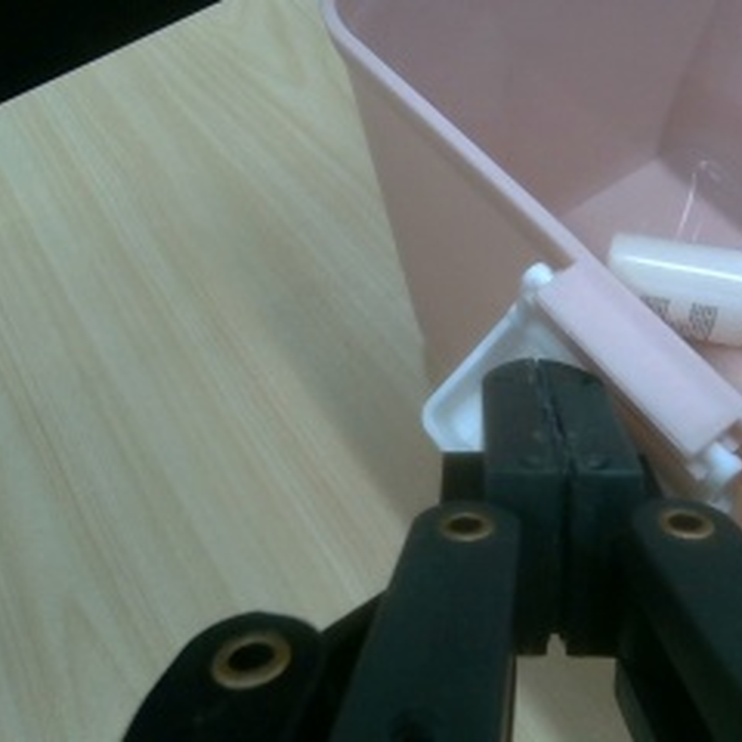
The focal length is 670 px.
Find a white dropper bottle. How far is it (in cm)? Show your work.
Location: (721, 285)
Opposite edges: (728, 345), (741, 253)
Apparent size = √((741 − 728)² + (345 − 253)²) = 93 px
True size ≈ 3.0 cm
Depth = focal length × true size ÷ apparent size = 670 × 3.0 ÷ 93 = 21.6 cm
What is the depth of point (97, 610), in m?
0.206
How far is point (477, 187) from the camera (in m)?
0.094
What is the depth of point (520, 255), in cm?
9.5
